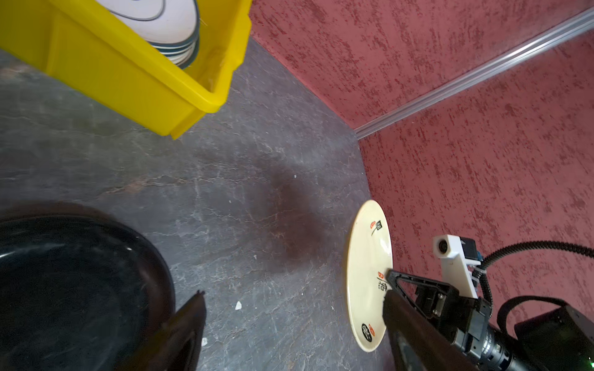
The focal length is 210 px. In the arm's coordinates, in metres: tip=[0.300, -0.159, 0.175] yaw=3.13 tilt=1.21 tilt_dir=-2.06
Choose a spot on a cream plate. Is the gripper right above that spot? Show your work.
Cream plate: at (366, 273)
Where the gripper would land: (154, 308)
Gap right in the image ≈ 0.195 m
Gap up in the image ≈ 0.036 m
Image right, in the arm's axes = (cos(yaw), sin(yaw)) = (cos(3.13), sin(3.13)) = (-1.000, 0.012)
Image up, in the arm's axes = (-sin(yaw), cos(yaw)) = (-0.012, -1.000)
Move = gap right × image right + gap up × image up = 0.195 × (-1.000, 0.012) + 0.036 × (-0.012, -1.000) = (-0.195, -0.034) m
New position = tip + move = (0.300, -0.159) + (-0.195, -0.034) = (0.105, -0.193) m
Distance to move = √((-0.195)² + (-0.034)²) = 0.198 m
Lined up (within 0.02 m)? 0.198 ≥ 0.02, so no
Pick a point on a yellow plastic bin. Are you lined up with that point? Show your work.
Yellow plastic bin: at (128, 83)
Where the gripper would land: (154, 308)
Gap right in the image ≈ -0.081 m
Gap up in the image ≈ 0.160 m
Image right, in the arm's axes = (cos(yaw), sin(yaw)) = (cos(3.13), sin(3.13)) = (-1.000, 0.012)
Image up, in the arm's axes = (-sin(yaw), cos(yaw)) = (-0.012, -1.000)
Move = gap right × image right + gap up × image up = -0.081 × (-1.000, 0.012) + 0.160 × (-0.012, -1.000) = (0.079, -0.161) m
New position = tip + move = (0.300, -0.159) + (0.079, -0.161) = (0.379, -0.320) m
Distance to move = √(0.079² + (-0.161)²) = 0.179 m
Lined up (within 0.02 m)? 0.179 ≥ 0.02, so no
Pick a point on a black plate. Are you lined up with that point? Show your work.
Black plate: at (64, 289)
Where the gripper would land: (154, 308)
Gap right in the image ≈ -0.059 m
Gap up in the image ≈ 0.011 m
Image right, in the arm's axes = (cos(yaw), sin(yaw)) = (cos(3.13), sin(3.13)) = (-1.000, 0.012)
Image up, in the arm's axes = (-sin(yaw), cos(yaw)) = (-0.012, -1.000)
Move = gap right × image right + gap up × image up = -0.059 × (-1.000, 0.012) + 0.011 × (-0.012, -1.000) = (0.059, -0.012) m
New position = tip + move = (0.300, -0.159) + (0.059, -0.012) = (0.359, -0.171) m
Distance to move = √(0.059² + (-0.012)²) = 0.060 m
Lined up (within 0.02 m)? 0.060 ≥ 0.02, so no
